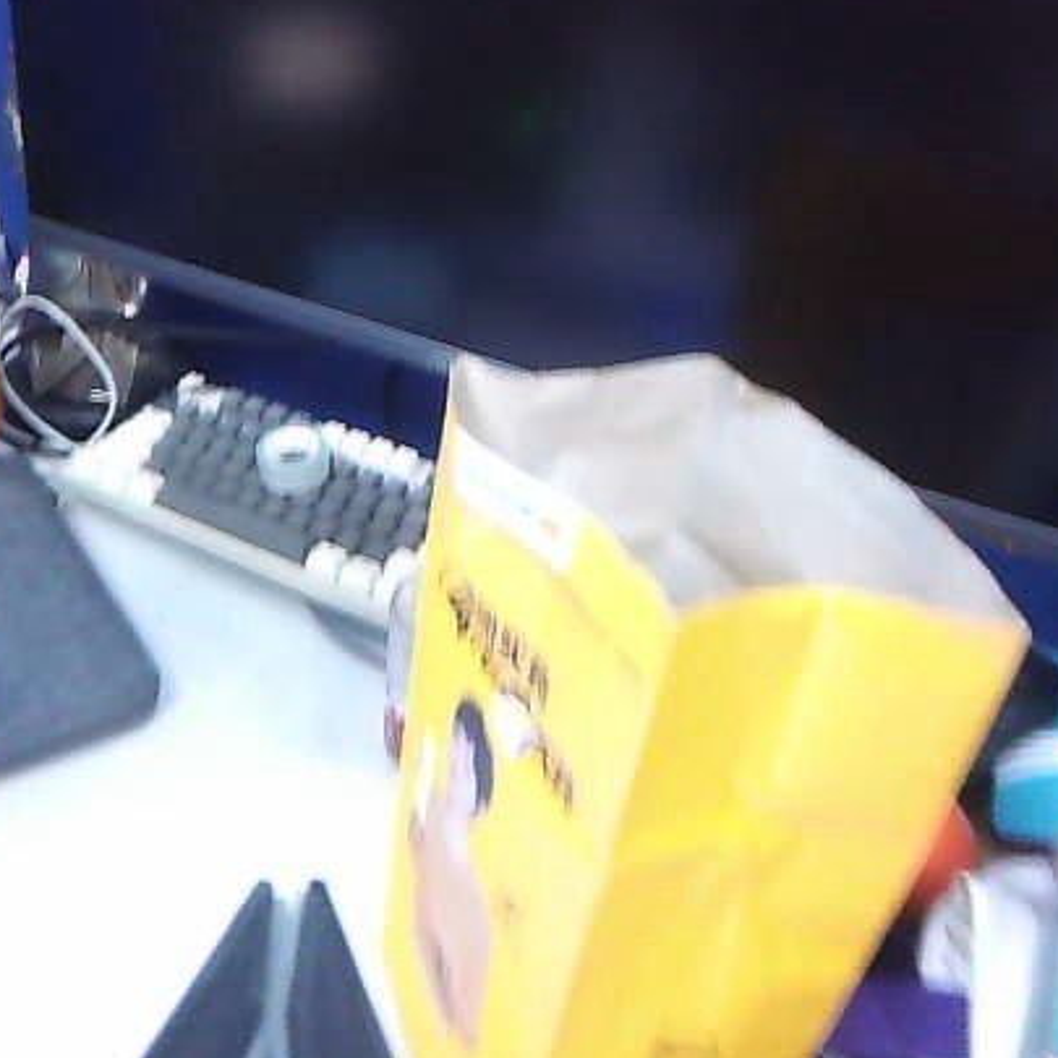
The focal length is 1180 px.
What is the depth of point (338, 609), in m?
0.73
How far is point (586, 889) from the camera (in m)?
0.32
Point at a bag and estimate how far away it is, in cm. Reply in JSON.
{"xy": [711, 659], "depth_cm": 28.7}
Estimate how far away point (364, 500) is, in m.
0.76
